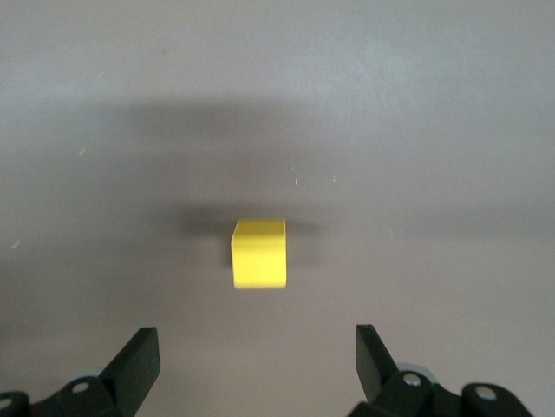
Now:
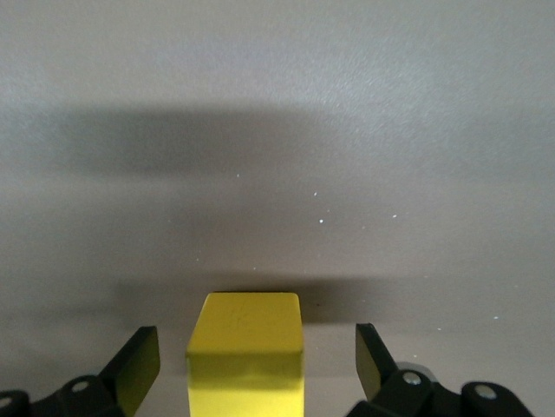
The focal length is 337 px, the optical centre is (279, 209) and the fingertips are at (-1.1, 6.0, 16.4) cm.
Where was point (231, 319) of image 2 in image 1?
[251, 233]
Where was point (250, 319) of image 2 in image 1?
[260, 234]
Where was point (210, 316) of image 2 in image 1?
[240, 231]
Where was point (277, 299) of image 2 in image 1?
[274, 222]
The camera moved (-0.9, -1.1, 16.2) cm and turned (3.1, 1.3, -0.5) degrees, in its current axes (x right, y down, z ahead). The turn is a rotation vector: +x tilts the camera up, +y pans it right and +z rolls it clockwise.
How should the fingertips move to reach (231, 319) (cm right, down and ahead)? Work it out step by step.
Same point in image 1: (251, 233)
Lens distortion: small
Without the rotation = (251, 233) rotated by (-3.1, -1.3, 0.5) degrees = (243, 251)
Parallax in y = 251 − 319 = -68 px
Pixels from centre = 251 − 209 = 42 px
Depth = (focal length × move down − pixels from centre × move ahead) / parallax = (337 × (-1.1) − 42 × 16.2) / (-68) = (-370.7 − 680.4) / (-68) = -1051.1 / (-68) = 15.5 cm
Right of the camera = (x − centre x) × depth / focal length = (231 − 279) × 15.5 / 337 = -2.2 cm
Down from the camera = (y − centre y) × depth / focal length = (319 − 209) × 15.5 / 337 = 5.1 cm
From the fingertips = (right, down, depth) − fingertips = (-2.2, 5.1, 15.5) − (-1.1, 6.0, 16.4) = (-1.1, -0.9, -0.9) cm
Between the fingers? maybe
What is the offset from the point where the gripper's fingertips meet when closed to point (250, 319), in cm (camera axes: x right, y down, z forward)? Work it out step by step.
Same point in image 1: (260, 234)
Lens distortion: small
Without the rotation = (260, 234) rotated by (-3.1, -1.3, 0.5) degrees = (252, 252)
Parallax in y = 252 − 319 = -67 px
Pixels from centre = 252 − 209 = 43 px
Depth = (focal length × move down − pixels from centre × move ahead) / parallax = (337 × (-1.1) − 43 × 16.2) / (-67) = (-370.7 − 696.6) / (-67) = -1067.3 / (-67) = 15.9 cm
Right of the camera = (x − centre x) × depth / focal length = (250 − 279) × 15.9 / 337 = -1.4 cm
Down from the camera = (y − centre y) × depth / focal length = (319 − 209) × 15.9 / 337 = 5.2 cm
From the fingertips = (right, down, depth) − fingertips = (-1.4, 5.2, 15.9) − (-1.1, 6.0, 16.4) = (-0.3, -0.8, -0.5) cm
Between the fingers? yes
